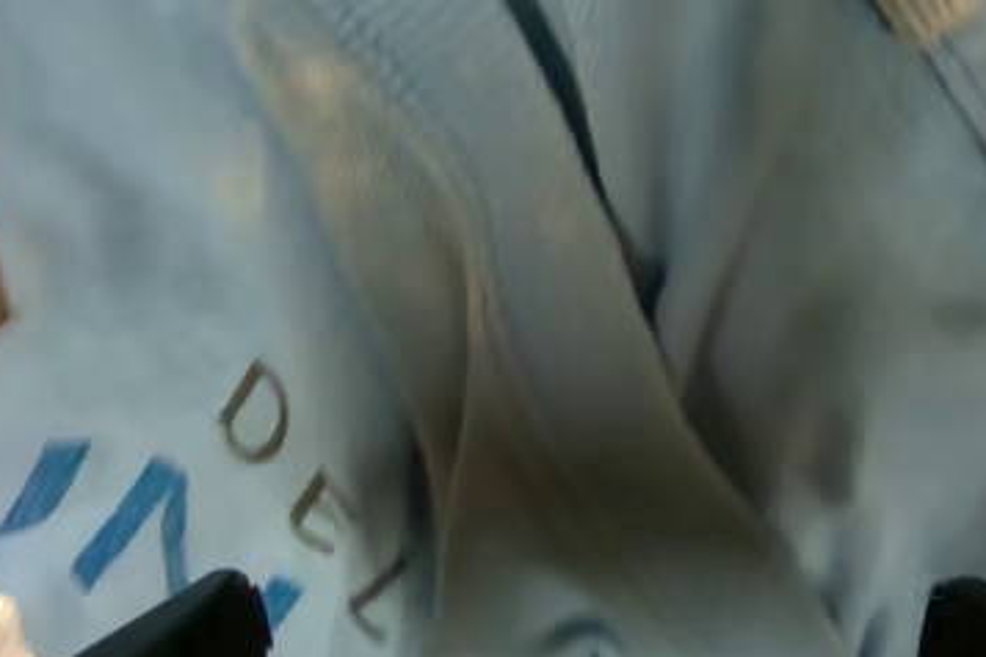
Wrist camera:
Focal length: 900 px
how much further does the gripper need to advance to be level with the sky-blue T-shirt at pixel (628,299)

approximately 34 mm

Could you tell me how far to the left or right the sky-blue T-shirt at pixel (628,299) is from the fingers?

5 mm to the right

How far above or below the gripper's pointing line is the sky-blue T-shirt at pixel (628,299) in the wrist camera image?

22 mm up

